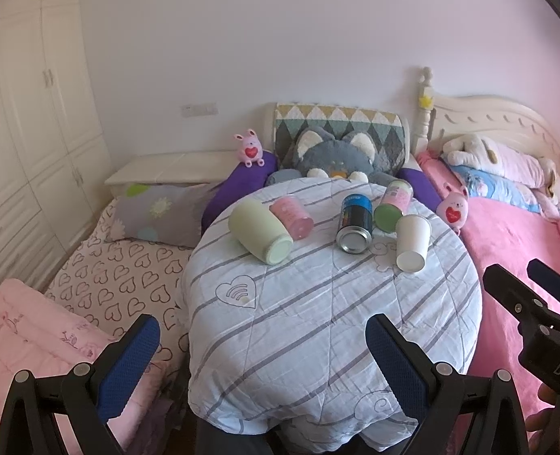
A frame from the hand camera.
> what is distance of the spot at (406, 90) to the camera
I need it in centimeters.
Roughly 107.5 centimeters.
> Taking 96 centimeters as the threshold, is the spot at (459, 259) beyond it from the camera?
No.
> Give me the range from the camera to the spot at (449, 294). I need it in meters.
Roughly 0.344 meters.
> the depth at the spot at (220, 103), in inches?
Roughly 52.9 inches.
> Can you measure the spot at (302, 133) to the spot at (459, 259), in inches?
Roughly 36.2 inches.
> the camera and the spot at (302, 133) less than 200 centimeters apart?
Yes.
